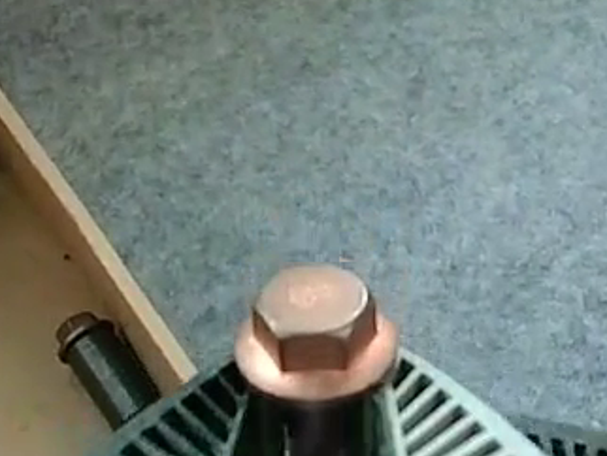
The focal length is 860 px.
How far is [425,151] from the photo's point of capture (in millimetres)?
334

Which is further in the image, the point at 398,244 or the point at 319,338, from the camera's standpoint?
the point at 398,244

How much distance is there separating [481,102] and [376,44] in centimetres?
5.2

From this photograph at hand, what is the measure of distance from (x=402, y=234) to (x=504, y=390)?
67 millimetres

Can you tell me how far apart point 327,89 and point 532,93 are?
0.09 m

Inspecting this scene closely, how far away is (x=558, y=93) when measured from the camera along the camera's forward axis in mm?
355

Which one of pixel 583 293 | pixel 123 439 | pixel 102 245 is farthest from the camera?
pixel 583 293

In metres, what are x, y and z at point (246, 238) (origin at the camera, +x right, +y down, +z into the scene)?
(-0.021, 0.004, 0.309)

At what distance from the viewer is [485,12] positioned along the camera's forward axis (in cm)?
37.8

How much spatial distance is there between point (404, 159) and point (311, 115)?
0.136 ft

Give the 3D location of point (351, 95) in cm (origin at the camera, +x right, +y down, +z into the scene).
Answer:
(2.0, -5.5, 34.8)

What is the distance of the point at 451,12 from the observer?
37.7 cm

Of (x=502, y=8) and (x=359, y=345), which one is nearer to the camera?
(x=359, y=345)

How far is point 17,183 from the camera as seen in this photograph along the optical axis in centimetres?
30.9

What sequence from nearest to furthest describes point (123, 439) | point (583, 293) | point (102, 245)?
point (123, 439), point (102, 245), point (583, 293)

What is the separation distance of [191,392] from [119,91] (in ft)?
0.82

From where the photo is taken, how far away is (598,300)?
30.3 centimetres

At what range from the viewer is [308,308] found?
11.2 centimetres

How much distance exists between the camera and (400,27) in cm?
37.1

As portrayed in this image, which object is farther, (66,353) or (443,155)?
(443,155)

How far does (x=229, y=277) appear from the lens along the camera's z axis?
0.30 meters

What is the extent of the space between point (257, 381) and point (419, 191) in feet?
0.72

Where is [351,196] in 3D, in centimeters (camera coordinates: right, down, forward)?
(1.8, -1.2, 32.1)
